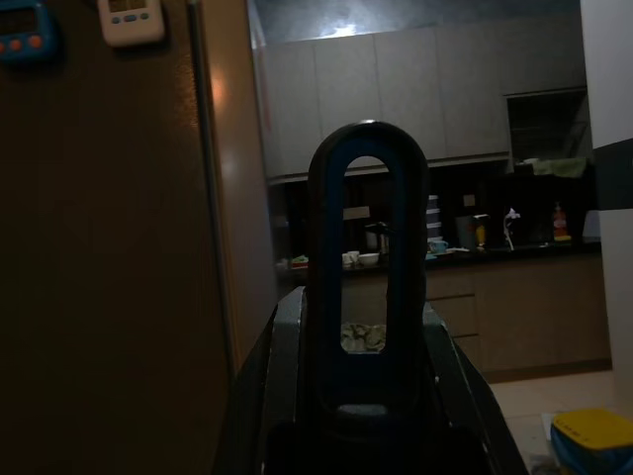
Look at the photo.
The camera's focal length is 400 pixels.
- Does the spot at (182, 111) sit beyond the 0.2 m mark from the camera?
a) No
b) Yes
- b
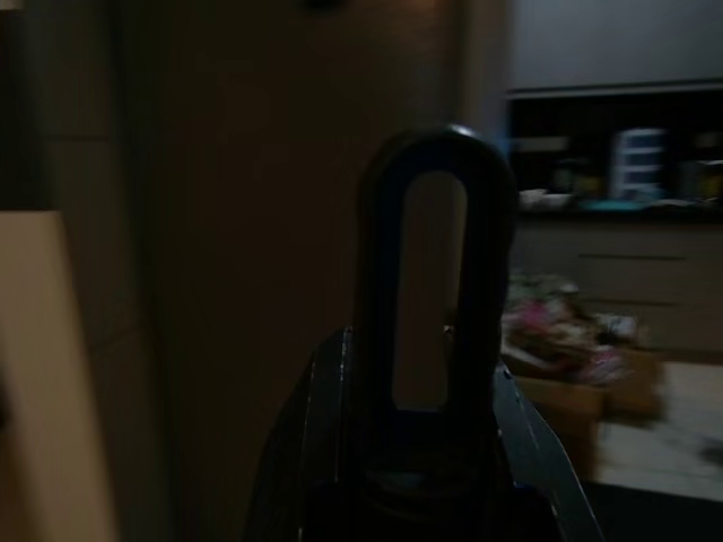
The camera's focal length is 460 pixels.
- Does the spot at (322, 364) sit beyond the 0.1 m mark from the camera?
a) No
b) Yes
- a
